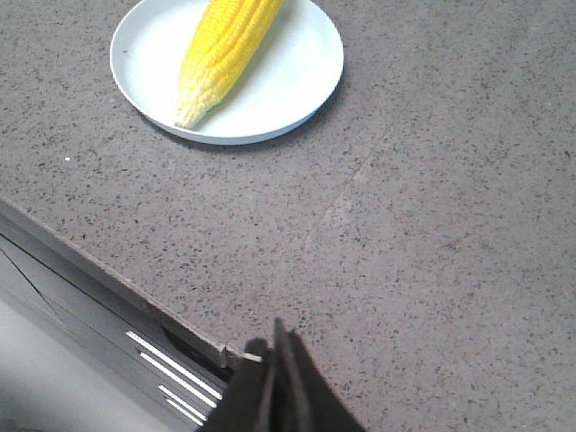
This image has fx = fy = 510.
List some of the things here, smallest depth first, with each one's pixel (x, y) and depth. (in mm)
- yellow corn cob: [228, 34]; 377 mm
- white plate: [297, 64]; 425 mm

